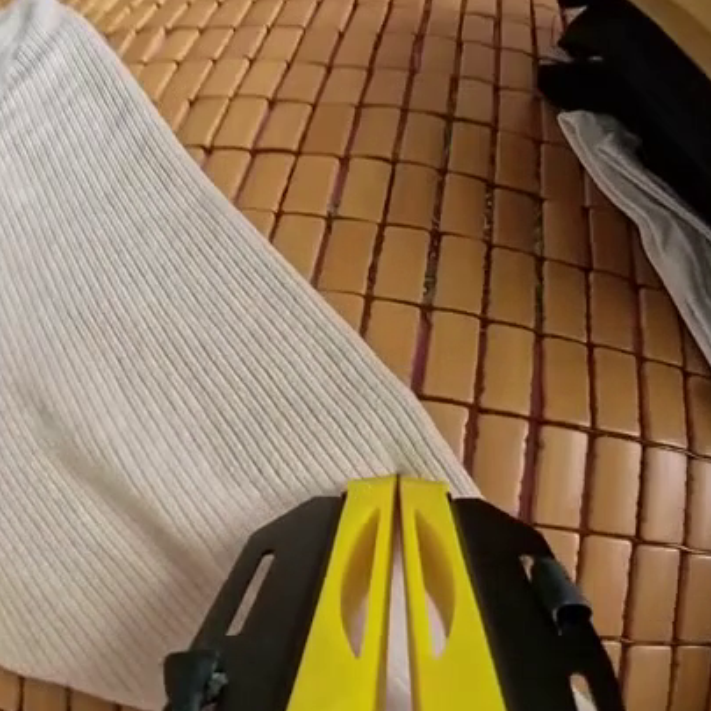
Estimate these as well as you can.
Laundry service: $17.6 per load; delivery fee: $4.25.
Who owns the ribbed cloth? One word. Unknown
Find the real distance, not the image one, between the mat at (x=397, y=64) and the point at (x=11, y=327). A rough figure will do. 12 inches
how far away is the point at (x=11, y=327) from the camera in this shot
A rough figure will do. 10 inches
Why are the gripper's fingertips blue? They're yellow, not blue.
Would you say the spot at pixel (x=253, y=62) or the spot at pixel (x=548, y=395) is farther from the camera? the spot at pixel (x=253, y=62)
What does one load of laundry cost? One load of laundry costs $17.6.
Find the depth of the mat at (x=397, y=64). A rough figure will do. 13 inches
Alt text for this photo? Gripper over ribbed pale fabric on a tiled mat
